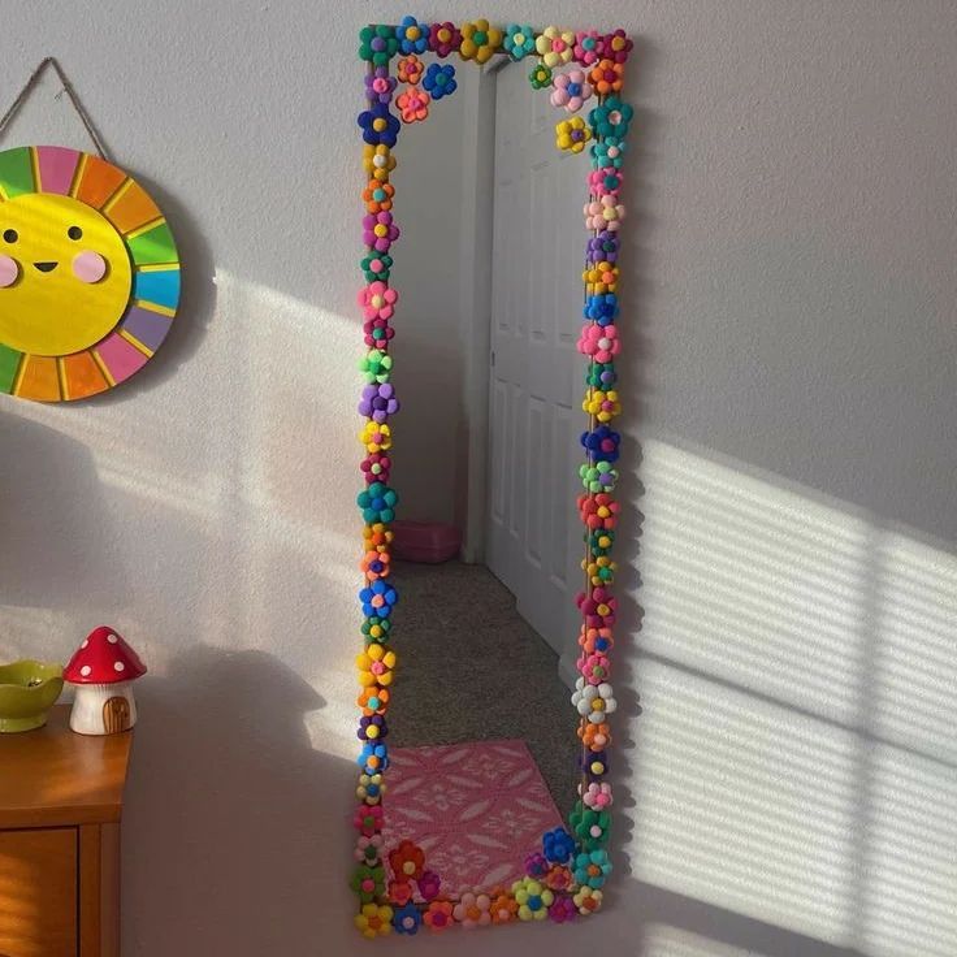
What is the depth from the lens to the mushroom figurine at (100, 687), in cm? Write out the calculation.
Edge pixels: (104, 625), (104, 735)
Real size across the view ≈ 15.2 cm
Size in pixels = 735 - 625 = 110 px
Focal length ≈ 1250 px
Depth = focal length × real size / size in pixels = 1250 × 15.2 / 110 = 172.7 cm
